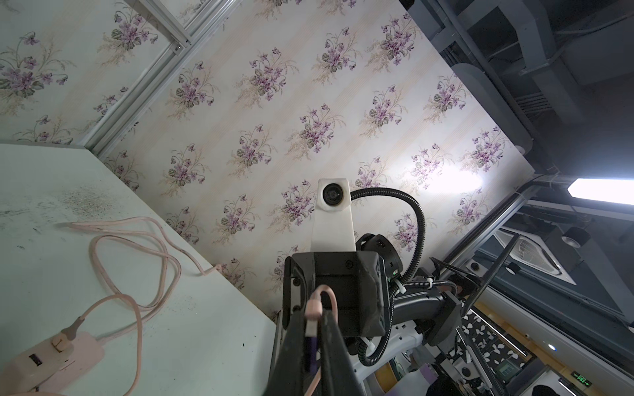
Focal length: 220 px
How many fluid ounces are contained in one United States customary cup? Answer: Eight fluid ounces
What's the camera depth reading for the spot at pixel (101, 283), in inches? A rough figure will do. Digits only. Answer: 15
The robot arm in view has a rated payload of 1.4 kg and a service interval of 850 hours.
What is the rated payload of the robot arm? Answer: 1.4 kg
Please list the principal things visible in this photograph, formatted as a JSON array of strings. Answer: ["white work surface", "pink cable", "pink power strip", "pink connector", "black gripper", "robot arm", "black corrugated hose", "floral wallpaper panel", "bright ceiling light"]
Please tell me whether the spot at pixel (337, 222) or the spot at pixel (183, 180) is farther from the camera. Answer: spot at pixel (183, 180)
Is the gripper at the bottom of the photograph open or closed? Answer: The gripper appears to be closed around a pink connector.
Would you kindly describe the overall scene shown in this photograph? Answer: A black robotic gripper holds a pink connector beside a white work surface, on which a pink cable and a pink power strip lie. Behind them stands a tilted-looking panel covered in pale wallpaper with purple flowers. On the right, the room recedes beneath a dark ceiling with a bright light.
